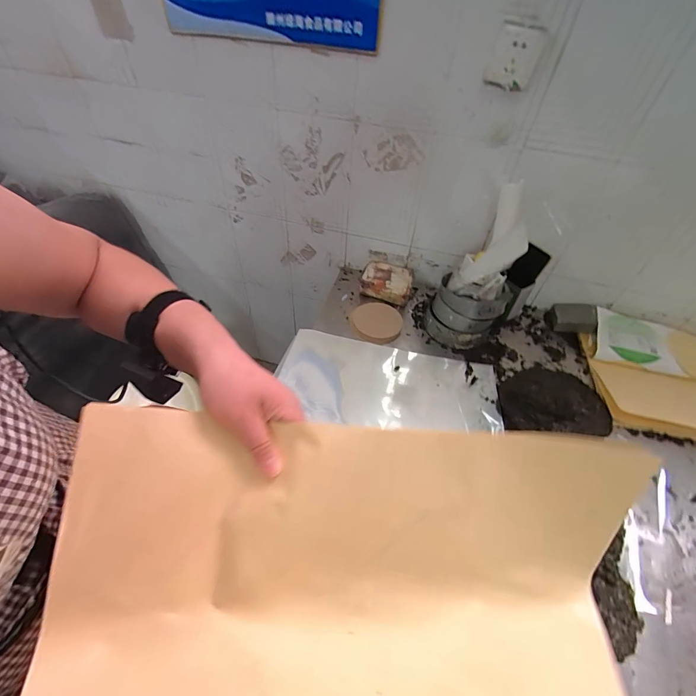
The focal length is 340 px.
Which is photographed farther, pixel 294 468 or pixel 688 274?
pixel 688 274

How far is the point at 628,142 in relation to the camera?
68.8 cm

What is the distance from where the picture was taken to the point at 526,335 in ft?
3.137

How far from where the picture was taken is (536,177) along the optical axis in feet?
2.545

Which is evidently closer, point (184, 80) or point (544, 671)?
point (544, 671)

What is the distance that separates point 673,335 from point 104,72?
1.610 metres

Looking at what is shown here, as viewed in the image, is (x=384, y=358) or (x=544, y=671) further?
(x=384, y=358)

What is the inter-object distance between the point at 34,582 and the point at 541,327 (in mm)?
1095

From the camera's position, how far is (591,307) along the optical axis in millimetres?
947

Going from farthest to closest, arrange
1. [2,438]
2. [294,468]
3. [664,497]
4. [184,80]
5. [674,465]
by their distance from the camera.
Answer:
[184,80] → [674,465] → [664,497] → [294,468] → [2,438]

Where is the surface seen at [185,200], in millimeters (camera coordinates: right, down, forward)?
(-511, -466, 1083)

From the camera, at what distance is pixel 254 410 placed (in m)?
0.287

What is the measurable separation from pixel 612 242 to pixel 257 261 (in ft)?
3.357

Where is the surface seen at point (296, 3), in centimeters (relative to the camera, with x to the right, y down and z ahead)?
(-10.0, -66.3, 66.2)

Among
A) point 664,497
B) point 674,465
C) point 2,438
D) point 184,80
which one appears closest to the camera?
point 2,438

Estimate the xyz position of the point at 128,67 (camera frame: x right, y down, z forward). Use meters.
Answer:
(-0.546, -0.697, 0.853)

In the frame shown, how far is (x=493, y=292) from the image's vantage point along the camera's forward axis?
31.61 inches

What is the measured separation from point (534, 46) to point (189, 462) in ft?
2.722

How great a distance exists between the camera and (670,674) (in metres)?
0.516

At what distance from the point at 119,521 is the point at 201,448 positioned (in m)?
0.083

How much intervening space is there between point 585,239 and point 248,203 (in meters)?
0.926

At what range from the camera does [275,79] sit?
0.782 m

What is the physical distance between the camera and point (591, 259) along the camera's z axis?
0.888 metres
